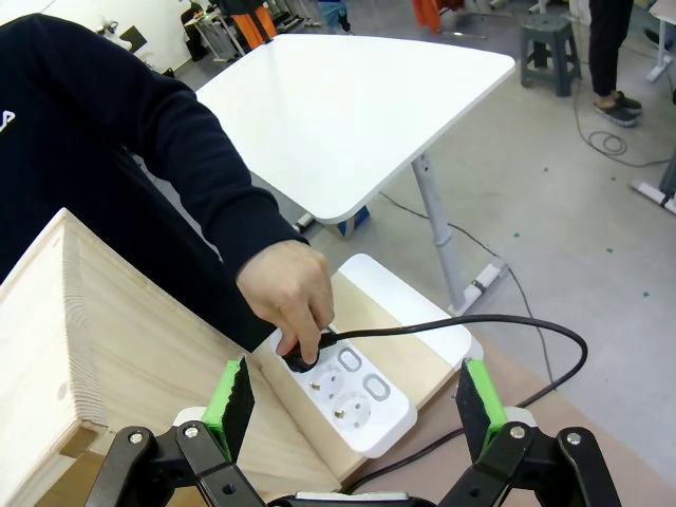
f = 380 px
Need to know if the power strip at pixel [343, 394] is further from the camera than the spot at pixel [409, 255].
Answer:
no
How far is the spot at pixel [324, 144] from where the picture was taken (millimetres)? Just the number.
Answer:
831
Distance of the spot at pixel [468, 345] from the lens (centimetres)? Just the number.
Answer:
37.6
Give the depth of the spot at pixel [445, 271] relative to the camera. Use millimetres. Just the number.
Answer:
1223
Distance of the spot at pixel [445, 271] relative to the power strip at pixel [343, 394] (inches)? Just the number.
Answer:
36.8
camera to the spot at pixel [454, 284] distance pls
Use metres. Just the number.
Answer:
1.276
